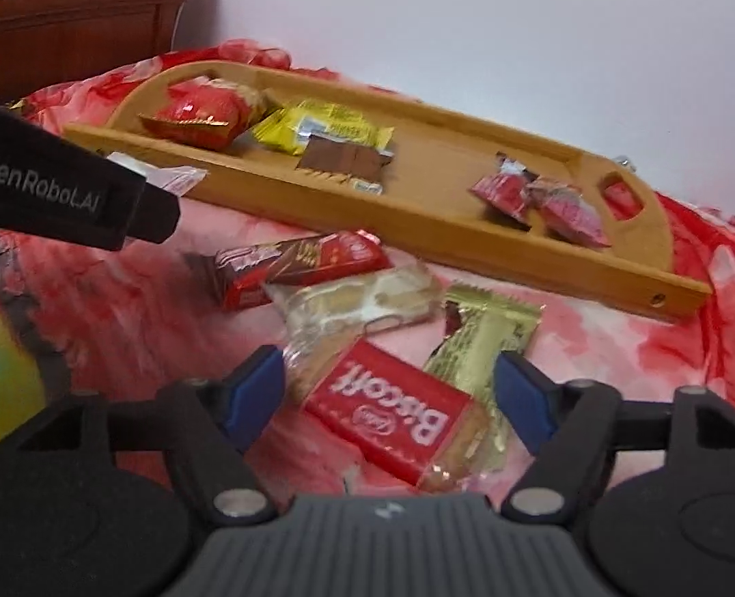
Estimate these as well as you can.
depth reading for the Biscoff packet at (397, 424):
15.2 cm
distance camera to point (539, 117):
59.7 cm
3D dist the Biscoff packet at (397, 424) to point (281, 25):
66.9 cm
